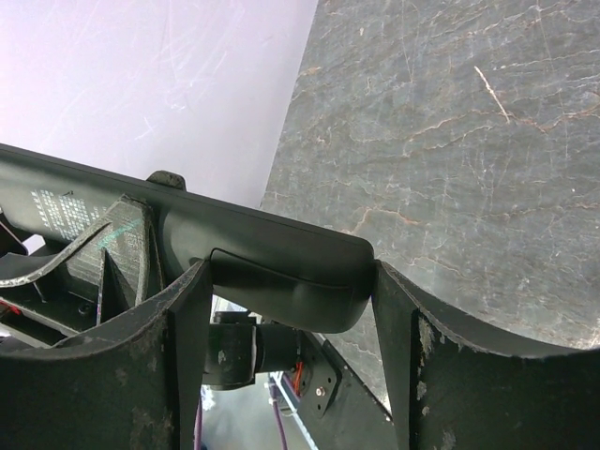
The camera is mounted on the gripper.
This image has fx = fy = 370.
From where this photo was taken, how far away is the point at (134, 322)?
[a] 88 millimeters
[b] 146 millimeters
a
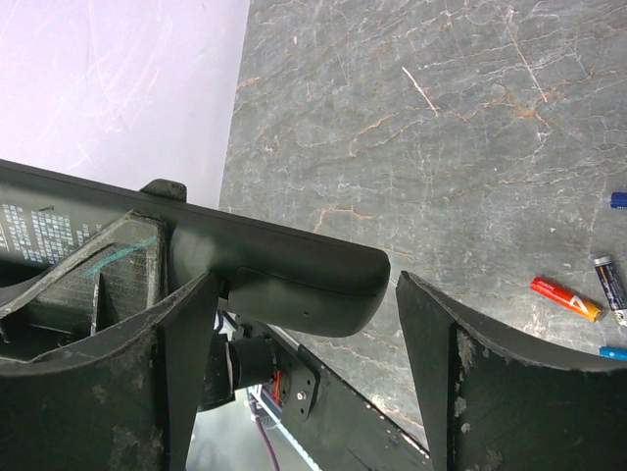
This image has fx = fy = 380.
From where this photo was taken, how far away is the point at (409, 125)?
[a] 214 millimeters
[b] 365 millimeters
b
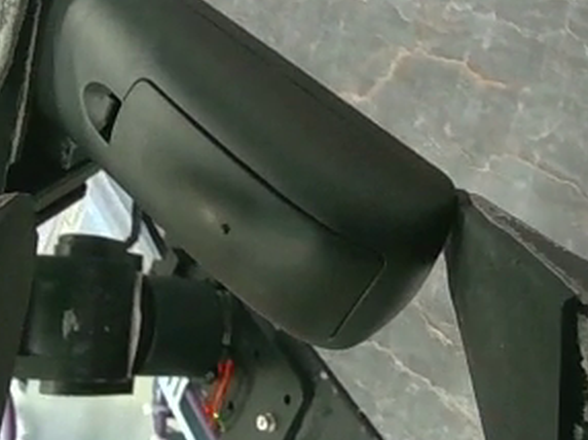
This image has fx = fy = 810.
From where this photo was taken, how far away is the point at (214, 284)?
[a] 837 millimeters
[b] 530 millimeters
b
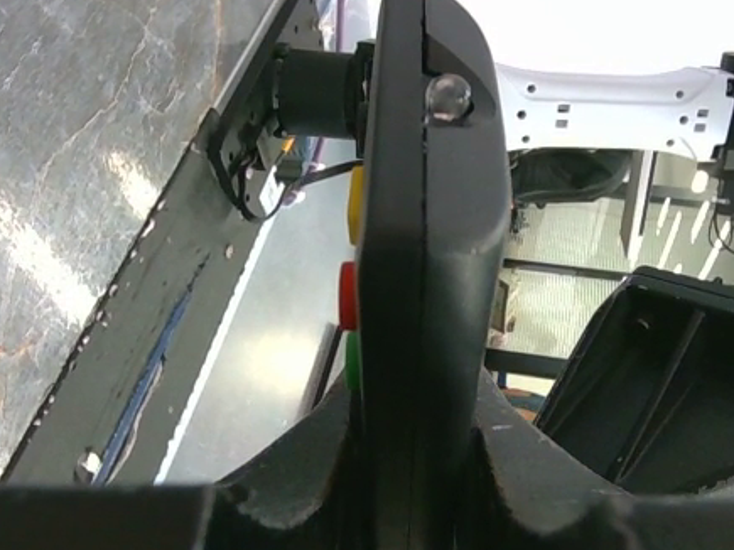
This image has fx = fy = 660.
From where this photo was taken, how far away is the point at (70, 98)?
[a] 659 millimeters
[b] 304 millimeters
b
